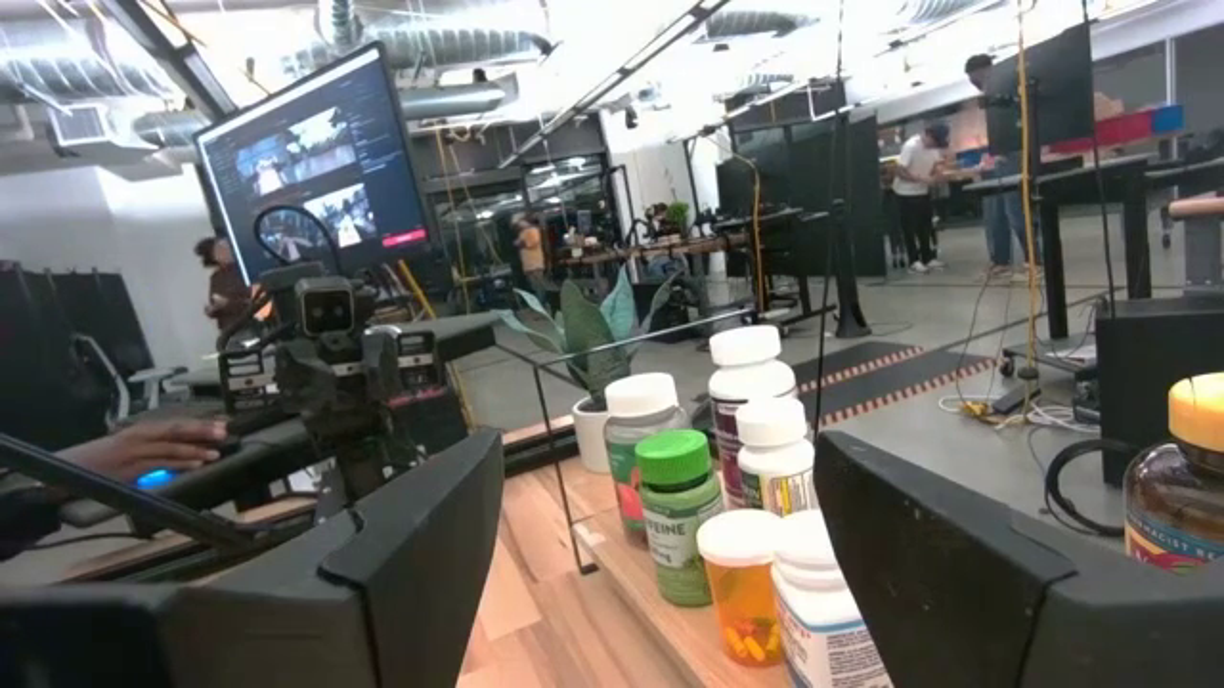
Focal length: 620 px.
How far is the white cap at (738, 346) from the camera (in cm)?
44.4
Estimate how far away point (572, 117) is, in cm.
517.8
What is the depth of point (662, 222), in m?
4.94
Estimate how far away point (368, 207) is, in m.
1.12
